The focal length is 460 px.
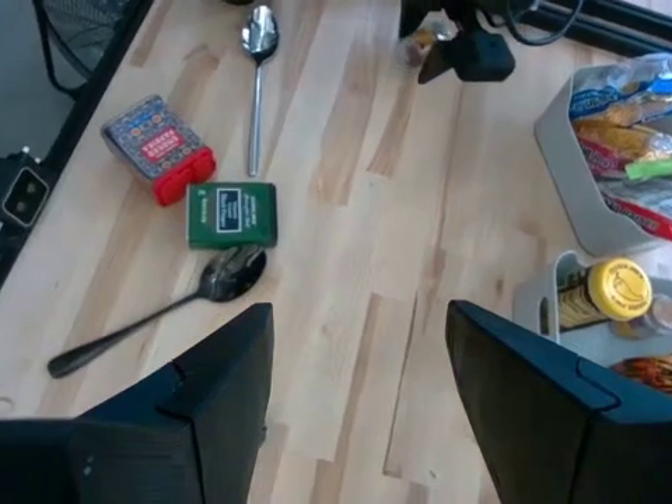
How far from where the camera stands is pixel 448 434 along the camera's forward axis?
0.41 metres

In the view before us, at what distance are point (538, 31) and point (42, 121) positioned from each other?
1.33m

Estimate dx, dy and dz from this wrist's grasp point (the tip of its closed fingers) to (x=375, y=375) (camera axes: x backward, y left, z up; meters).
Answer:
(-0.309, -0.028, -0.095)

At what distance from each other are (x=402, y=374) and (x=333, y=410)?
7.2 cm

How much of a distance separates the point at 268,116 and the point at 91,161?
0.18m

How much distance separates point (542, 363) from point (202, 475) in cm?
5.4

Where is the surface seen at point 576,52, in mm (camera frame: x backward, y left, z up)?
(-598, -315, 262)

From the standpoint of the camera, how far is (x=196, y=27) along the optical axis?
0.51 meters

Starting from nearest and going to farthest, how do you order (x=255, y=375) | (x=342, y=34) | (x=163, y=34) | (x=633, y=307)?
(x=255, y=375), (x=633, y=307), (x=163, y=34), (x=342, y=34)

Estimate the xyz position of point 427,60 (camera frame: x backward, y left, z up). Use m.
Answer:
(-0.473, -0.095, 0.198)

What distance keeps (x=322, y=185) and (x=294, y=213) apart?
0.04 metres

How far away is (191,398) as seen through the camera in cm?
6.3

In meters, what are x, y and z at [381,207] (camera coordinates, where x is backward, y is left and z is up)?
(-0.475, -0.047, 0.046)

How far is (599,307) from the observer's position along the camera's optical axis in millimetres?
364

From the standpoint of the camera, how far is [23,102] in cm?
131.7

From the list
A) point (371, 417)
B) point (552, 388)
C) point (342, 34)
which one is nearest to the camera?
point (552, 388)

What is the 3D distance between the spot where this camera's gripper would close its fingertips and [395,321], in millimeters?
336

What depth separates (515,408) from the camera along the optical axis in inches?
3.03

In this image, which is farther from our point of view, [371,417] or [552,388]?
[371,417]

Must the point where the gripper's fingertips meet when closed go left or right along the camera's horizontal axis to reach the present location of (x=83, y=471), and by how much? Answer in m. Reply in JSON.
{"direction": "left", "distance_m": 0.029}

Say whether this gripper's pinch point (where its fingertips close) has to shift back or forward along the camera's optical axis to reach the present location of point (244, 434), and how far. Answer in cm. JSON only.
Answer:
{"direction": "back", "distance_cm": 2.8}

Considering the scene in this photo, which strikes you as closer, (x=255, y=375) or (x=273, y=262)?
(x=255, y=375)

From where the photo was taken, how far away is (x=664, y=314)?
1.372ft

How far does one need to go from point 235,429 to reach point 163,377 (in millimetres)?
16

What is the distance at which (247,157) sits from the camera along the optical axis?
468 mm

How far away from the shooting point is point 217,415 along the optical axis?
0.07 meters

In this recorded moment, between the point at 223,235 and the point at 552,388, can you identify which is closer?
the point at 552,388
